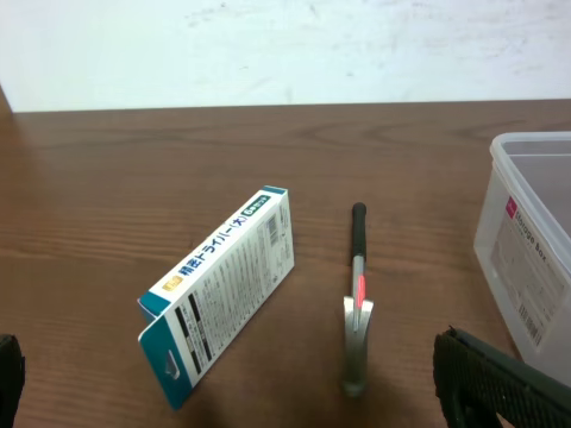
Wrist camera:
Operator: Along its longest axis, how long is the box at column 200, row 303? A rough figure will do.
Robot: Somewhere around 14cm.
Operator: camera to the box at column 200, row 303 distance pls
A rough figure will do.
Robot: I'd say 23cm.
